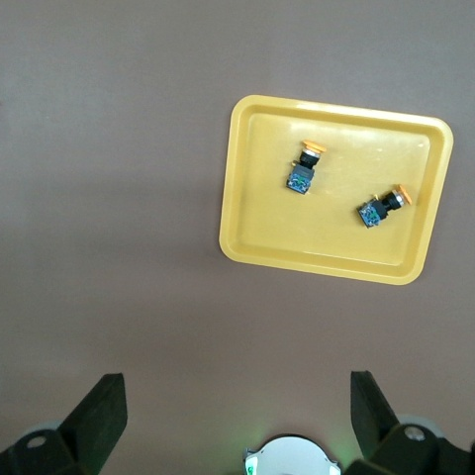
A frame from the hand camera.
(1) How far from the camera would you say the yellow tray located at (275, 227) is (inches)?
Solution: About 25.6in
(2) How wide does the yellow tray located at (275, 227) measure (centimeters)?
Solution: About 33.9cm
